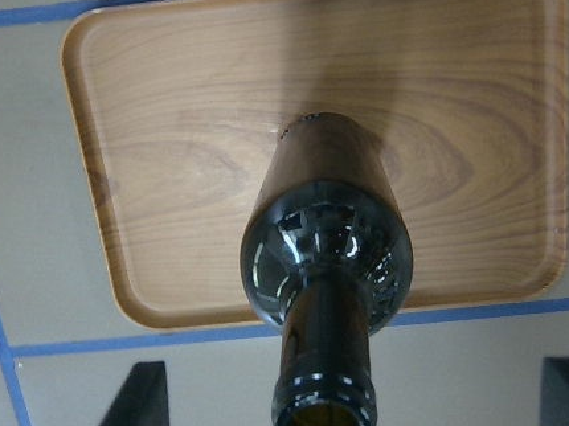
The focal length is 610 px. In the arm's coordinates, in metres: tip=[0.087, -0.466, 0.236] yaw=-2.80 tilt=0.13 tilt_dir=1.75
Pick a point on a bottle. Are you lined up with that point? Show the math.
Bottle: pixel (327, 262)
Going straight down, the gripper lands at: (347, 340)
Gap right in the picture ≈ -0.006 m
Gap up in the picture ≈ 0.002 m
Picture right, in the arm's axes = (cos(yaw), sin(yaw)) = (cos(-2.80), sin(-2.80)) = (-0.942, -0.335)
Picture up, in the arm's axes = (-sin(yaw), cos(yaw)) = (0.335, -0.942)
Move = gap right · picture right + gap up · picture up = -0.006 · (-0.942, -0.335) + 0.002 · (0.335, -0.942) = (0.006, 0.000) m
Goal = tip + move = (0.087, -0.466) + (0.006, 0.000) = (0.093, -0.466) m
Length of the move = √(0.006² + 0.000²) = 0.006 m
Lined up (within 0.02 m)? 0.006 < 0.02, so yes
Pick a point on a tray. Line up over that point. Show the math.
Tray: pixel (445, 60)
Going straight down, the gripper lands at: (347, 340)
Gap right in the picture ≈ 0.070 m
Gap up in the picture ≈ 0.058 m
Picture right, in the arm's axes = (cos(yaw), sin(yaw)) = (cos(-2.80), sin(-2.80)) = (-0.942, -0.335)
Picture up, in the arm's axes = (-sin(yaw), cos(yaw)) = (0.335, -0.942)
Move = gap right · picture right + gap up · picture up = 0.070 · (-0.942, -0.335) + 0.058 · (0.335, -0.942) = (-0.047, -0.078) m
Goal = tip + move = (0.087, -0.466) + (-0.047, -0.078) = (0.040, -0.544) m
Length of the move = √((-0.047)² + (-0.078)²) = 0.091 m
Already lined up (within 0.02 m)? 0.091 ≥ 0.02, so no
